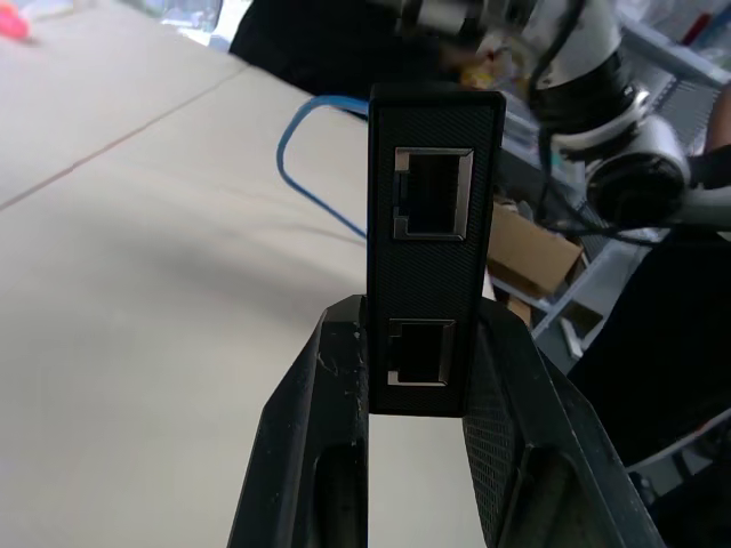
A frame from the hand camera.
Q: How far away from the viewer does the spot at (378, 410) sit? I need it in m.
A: about 0.089 m
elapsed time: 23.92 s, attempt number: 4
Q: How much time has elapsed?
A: 23.92 s
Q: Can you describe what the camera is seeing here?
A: Dark gripper fingers hold up a black rectangular object over a pale work surface. A blue cable lies on the surface behind it, and part of a white and black robot arm is visible at the upper right. Shelving with a cardboard box and other clutter fills the blurry background.
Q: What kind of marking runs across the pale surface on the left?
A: A thin, dark reddish line
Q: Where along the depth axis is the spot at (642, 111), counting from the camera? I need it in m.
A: about 0.289 m
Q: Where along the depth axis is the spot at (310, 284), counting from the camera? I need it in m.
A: about 0.331 m
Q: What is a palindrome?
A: A palindrome is a word or phrase that reads the same forwards and backwards, such as "level".
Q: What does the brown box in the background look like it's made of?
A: It looks like it's made of cardboard.
